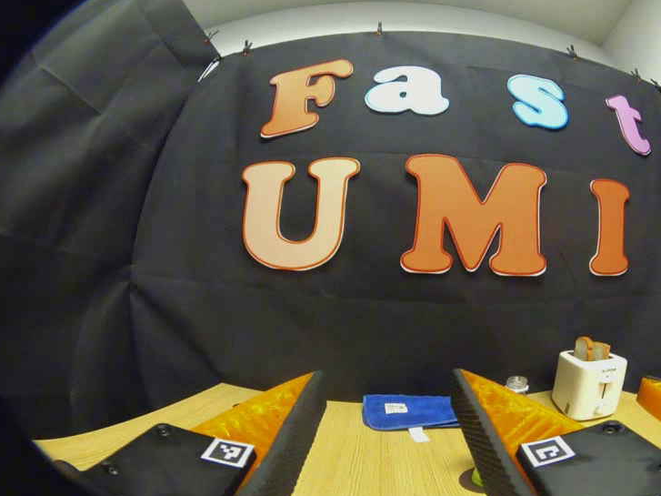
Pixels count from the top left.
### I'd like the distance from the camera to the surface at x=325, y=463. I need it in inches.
14.6 inches

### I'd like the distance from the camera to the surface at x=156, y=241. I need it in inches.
27.7 inches

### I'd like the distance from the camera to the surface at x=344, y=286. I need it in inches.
27.0 inches

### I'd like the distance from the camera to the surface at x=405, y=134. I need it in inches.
27.7 inches

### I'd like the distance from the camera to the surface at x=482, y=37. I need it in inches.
27.5 inches

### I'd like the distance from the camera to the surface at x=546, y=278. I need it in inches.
22.1 inches

